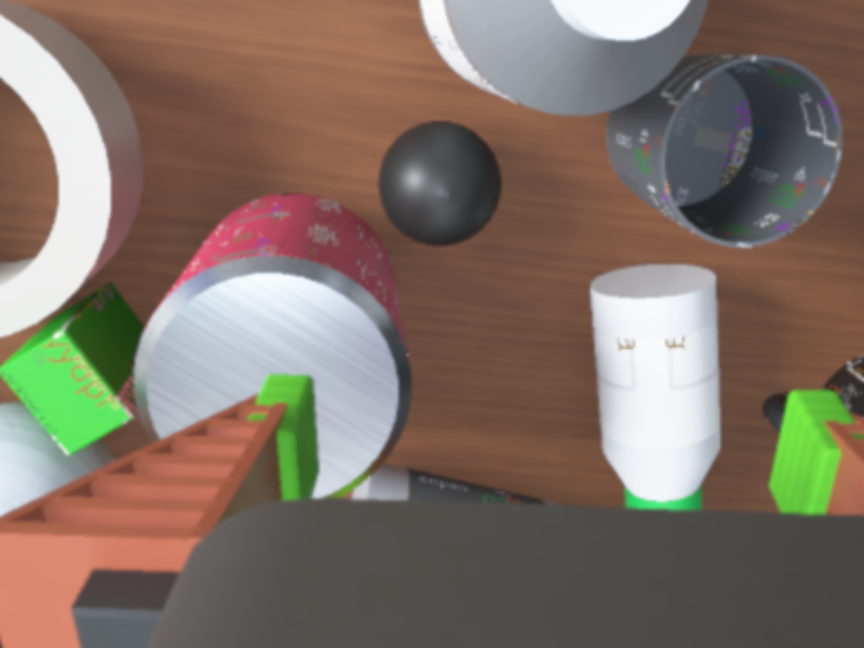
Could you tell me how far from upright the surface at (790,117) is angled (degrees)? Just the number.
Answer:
1
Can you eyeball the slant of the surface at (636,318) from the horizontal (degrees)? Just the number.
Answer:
33
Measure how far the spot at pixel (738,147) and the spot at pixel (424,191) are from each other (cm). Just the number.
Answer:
12.3
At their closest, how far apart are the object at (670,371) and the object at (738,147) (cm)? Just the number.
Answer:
2.1
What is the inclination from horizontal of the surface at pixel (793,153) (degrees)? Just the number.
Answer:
89
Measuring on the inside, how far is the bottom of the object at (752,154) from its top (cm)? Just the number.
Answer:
6.2
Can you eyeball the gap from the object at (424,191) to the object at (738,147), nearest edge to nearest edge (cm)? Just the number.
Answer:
4.3
